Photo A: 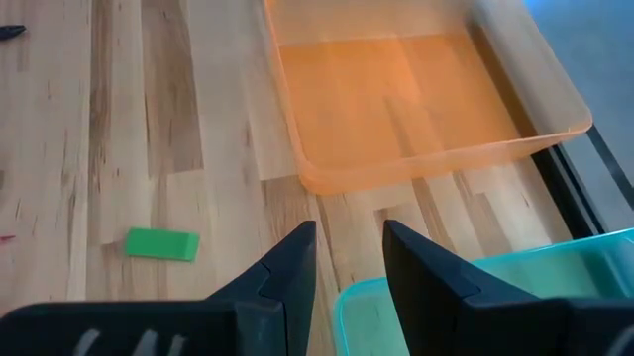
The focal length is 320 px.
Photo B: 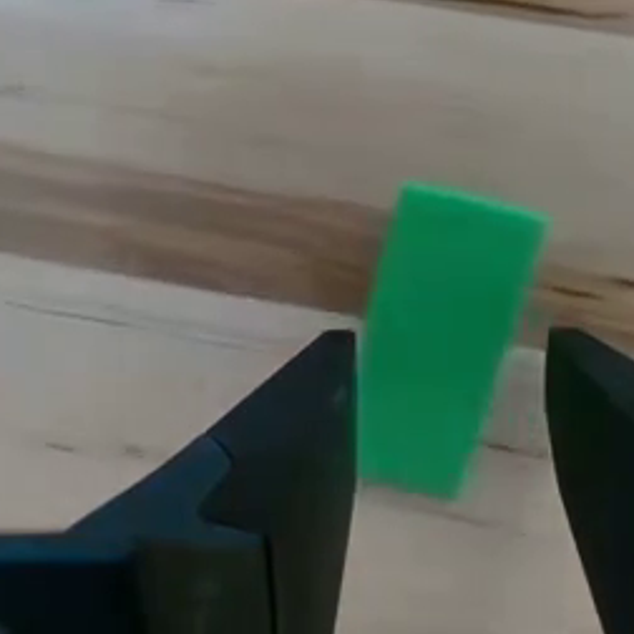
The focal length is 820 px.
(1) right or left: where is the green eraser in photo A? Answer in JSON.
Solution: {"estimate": "left"}
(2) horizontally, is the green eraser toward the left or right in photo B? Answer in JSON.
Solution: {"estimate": "right"}
